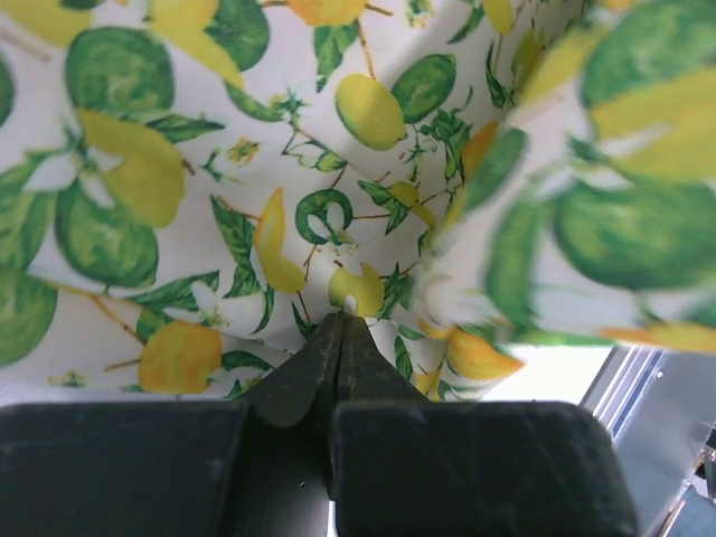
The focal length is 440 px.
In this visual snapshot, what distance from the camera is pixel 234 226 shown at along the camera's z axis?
111 millimetres

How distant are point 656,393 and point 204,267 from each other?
449mm

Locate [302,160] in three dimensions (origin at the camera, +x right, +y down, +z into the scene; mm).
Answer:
(-15, -30, 115)

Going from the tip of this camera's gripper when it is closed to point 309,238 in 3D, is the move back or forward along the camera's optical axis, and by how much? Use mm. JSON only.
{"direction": "back", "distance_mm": 26}

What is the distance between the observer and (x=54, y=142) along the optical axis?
0.281 feet

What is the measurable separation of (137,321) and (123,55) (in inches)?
2.29

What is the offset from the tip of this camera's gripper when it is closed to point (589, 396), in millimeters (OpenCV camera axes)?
(174, 73, 170)

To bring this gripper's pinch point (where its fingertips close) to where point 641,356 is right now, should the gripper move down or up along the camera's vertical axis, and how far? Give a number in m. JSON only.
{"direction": "down", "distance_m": 0.053}

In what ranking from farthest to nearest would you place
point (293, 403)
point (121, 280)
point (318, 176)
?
point (318, 176) > point (121, 280) > point (293, 403)

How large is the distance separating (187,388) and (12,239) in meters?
0.053

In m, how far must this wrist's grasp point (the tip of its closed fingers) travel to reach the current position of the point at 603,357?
0.252

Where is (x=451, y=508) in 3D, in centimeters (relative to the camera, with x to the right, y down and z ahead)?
(0.6, 1.5, 2.9)

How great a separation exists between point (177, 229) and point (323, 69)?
5.3 centimetres

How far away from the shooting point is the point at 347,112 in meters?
0.116

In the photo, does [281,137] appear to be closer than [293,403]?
No

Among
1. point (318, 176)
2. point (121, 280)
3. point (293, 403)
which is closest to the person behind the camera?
point (293, 403)

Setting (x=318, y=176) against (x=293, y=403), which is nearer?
(x=293, y=403)

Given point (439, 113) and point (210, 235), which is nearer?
point (210, 235)

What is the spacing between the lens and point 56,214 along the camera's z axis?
88mm

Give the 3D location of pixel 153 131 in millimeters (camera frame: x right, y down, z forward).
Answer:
(-45, -31, 94)

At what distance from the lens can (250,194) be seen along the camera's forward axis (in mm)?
111

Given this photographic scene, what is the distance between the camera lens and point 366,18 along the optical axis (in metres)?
0.110

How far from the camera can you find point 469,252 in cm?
11.3

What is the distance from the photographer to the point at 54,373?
98 millimetres

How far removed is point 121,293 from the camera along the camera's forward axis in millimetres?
99

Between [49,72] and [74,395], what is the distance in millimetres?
71
